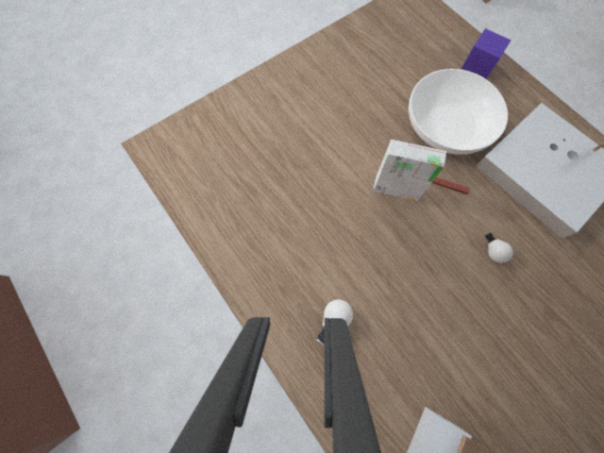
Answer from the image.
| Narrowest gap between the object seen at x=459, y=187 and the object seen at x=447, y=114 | 0.035 m |
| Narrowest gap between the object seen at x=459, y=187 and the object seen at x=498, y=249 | 0.060 m |
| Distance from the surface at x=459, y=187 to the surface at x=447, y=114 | 0.121 m |
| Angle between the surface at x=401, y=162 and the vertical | 1° |
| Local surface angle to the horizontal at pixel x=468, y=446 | 27° |
